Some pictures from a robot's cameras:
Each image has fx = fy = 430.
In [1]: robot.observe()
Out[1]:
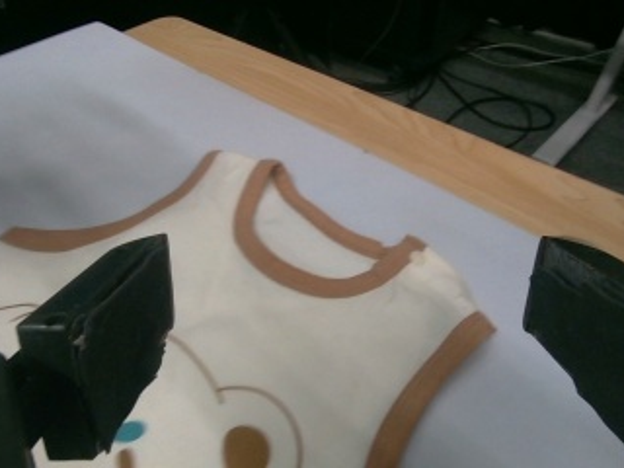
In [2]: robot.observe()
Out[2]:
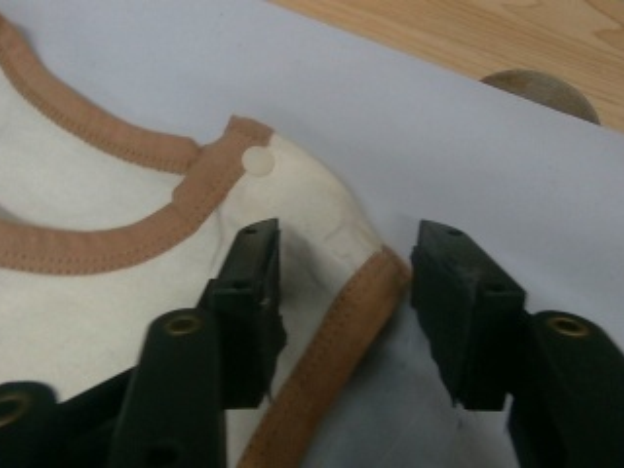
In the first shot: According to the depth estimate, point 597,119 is 137.8cm from the camera.
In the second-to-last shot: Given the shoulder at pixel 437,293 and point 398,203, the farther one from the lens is point 398,203.
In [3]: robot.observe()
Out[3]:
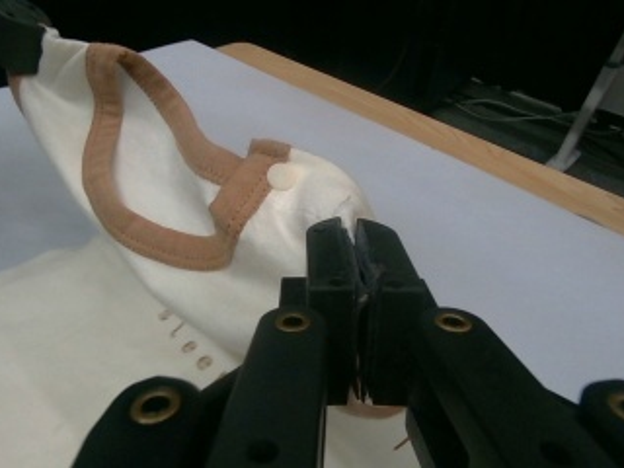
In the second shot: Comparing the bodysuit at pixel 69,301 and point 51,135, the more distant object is point 51,135.
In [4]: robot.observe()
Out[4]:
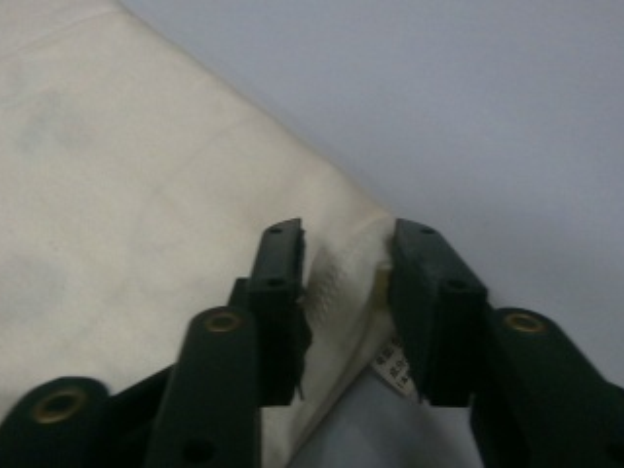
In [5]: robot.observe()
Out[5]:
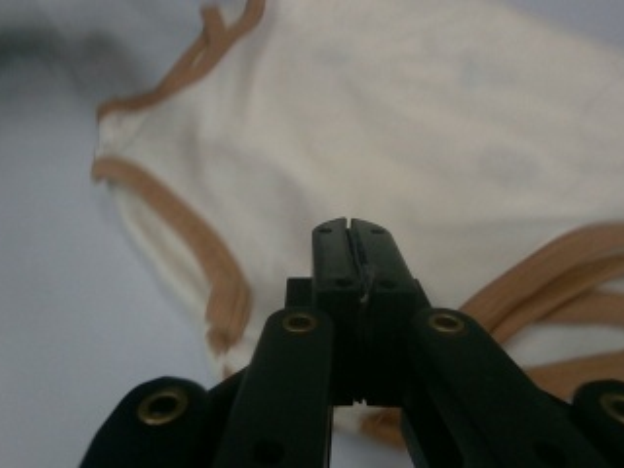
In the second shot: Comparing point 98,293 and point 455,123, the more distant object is point 455,123.
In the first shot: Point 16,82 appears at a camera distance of 40.1cm.
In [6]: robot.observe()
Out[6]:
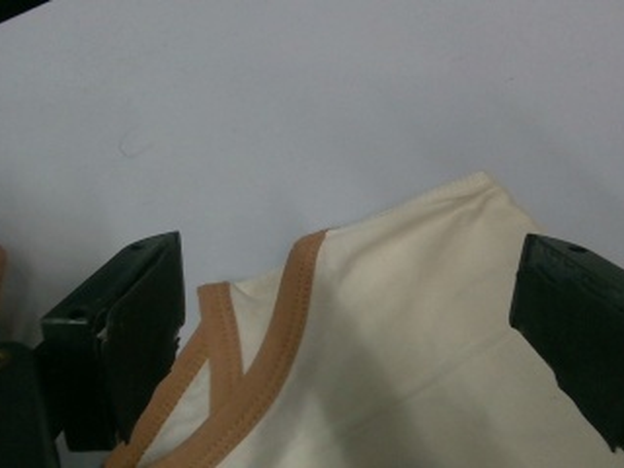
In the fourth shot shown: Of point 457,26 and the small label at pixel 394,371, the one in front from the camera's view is the small label at pixel 394,371.
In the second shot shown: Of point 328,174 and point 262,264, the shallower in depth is point 262,264.
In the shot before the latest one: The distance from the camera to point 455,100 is 19.8cm.
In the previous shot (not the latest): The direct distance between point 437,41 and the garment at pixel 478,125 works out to 6.5cm.
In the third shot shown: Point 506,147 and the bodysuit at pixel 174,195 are 178.1cm apart.
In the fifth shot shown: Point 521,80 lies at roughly 19.9cm from the camera.
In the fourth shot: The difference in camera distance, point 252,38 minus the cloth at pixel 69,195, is 2.8cm.
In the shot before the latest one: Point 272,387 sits 5.8cm from the camera.
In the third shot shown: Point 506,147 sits 169.5cm from the camera.
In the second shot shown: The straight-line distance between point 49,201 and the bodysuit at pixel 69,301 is 3.2cm.
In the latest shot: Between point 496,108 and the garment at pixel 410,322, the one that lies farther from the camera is point 496,108.
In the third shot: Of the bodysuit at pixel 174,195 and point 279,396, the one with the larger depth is the bodysuit at pixel 174,195.
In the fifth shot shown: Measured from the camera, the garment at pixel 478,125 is 18.8cm away.
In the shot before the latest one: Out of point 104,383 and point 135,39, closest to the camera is point 104,383.
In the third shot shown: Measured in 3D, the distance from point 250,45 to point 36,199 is 44.2cm.
